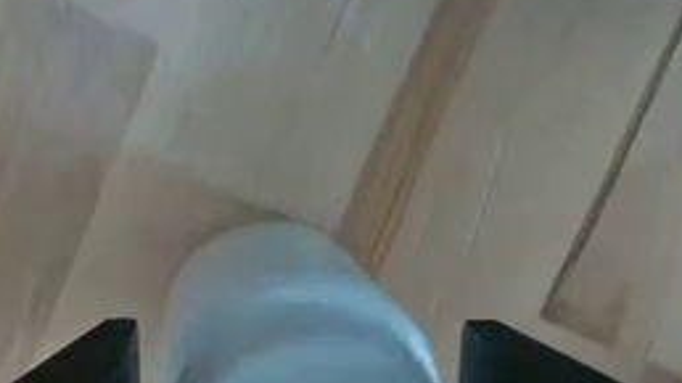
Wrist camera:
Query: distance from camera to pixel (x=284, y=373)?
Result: 9.1 centimeters
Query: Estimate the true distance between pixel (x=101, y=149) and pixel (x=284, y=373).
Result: 8.2 centimeters
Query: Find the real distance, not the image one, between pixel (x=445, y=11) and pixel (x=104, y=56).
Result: 6.4 centimeters
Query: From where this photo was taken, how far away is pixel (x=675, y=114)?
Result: 17.5 centimeters
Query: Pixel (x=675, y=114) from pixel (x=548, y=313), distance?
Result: 4.5 centimeters
